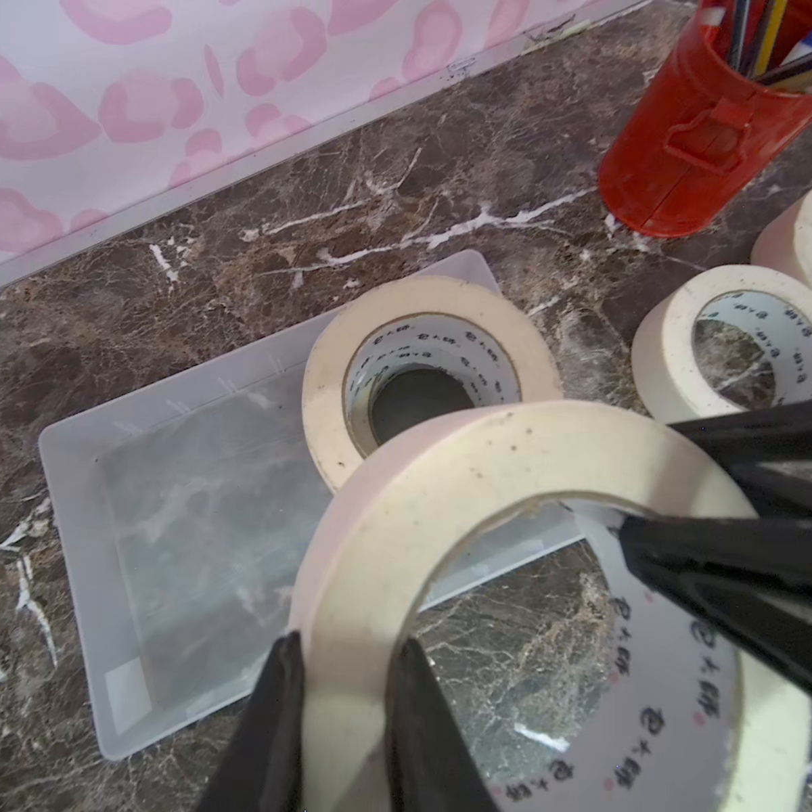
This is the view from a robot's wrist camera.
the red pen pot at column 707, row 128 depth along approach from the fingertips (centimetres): 24.5
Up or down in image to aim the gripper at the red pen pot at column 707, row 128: up
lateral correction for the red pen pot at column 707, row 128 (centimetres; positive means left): -21.1
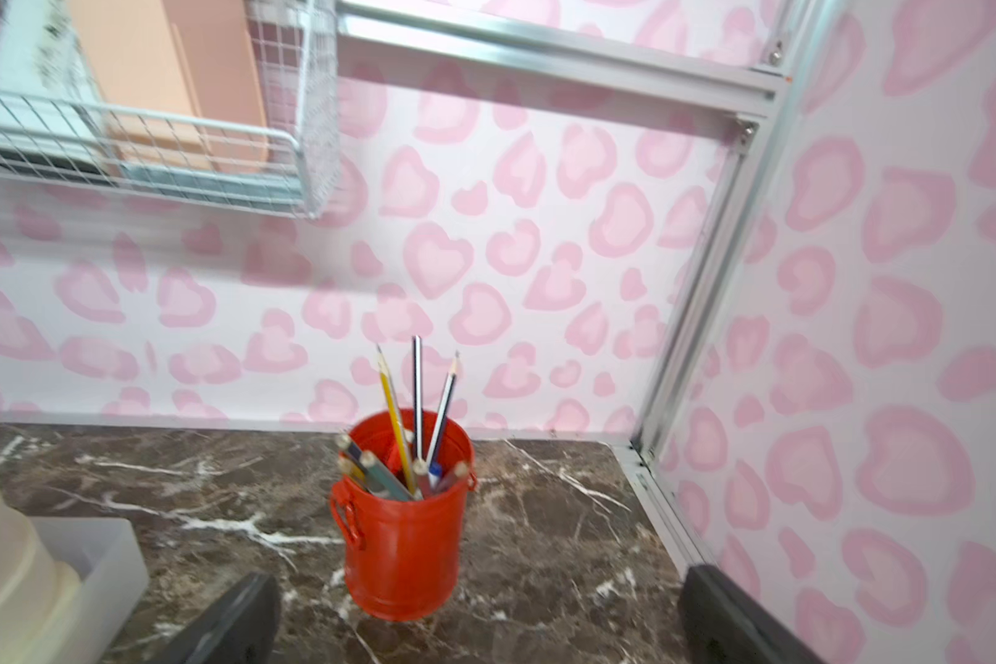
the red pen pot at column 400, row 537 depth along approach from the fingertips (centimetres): 12.9
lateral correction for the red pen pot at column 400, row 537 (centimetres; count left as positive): 4.8
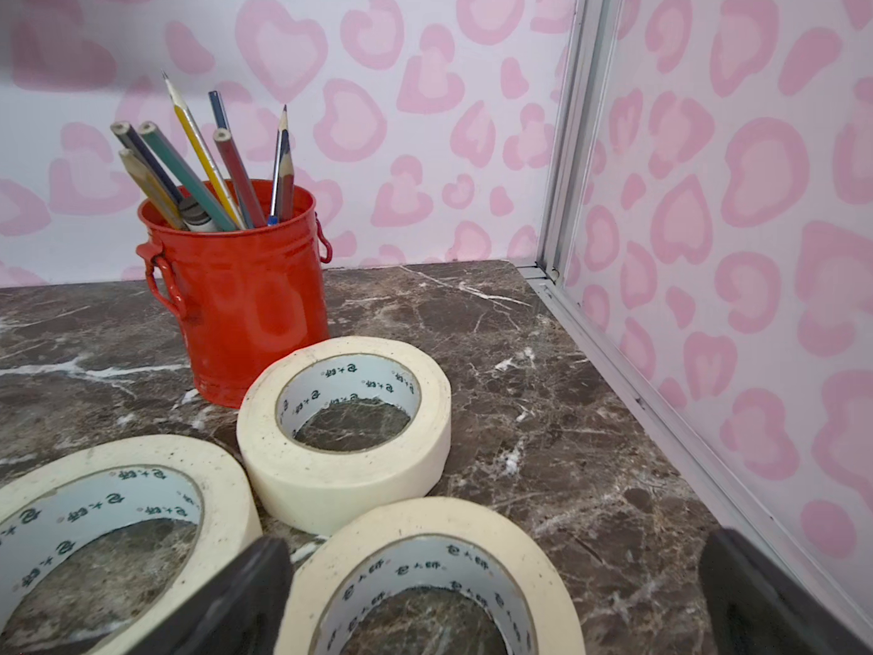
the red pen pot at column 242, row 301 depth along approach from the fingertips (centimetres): 15.7
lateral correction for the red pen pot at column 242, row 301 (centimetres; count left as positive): 14.2
